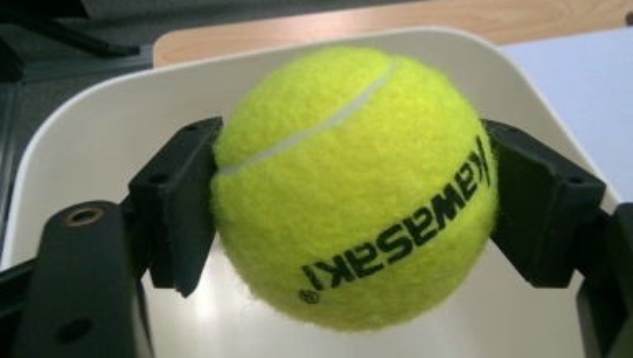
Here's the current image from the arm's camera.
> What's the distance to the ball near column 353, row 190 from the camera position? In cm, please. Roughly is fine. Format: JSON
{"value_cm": 7}
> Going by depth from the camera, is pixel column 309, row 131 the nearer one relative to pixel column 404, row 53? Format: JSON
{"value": true}
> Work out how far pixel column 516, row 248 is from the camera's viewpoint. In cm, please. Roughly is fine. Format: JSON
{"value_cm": 9}
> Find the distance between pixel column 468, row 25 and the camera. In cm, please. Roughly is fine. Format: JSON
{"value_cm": 39}
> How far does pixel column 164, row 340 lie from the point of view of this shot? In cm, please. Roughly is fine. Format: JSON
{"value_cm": 20}
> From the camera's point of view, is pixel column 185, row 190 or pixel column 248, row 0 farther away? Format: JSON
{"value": "pixel column 248, row 0"}
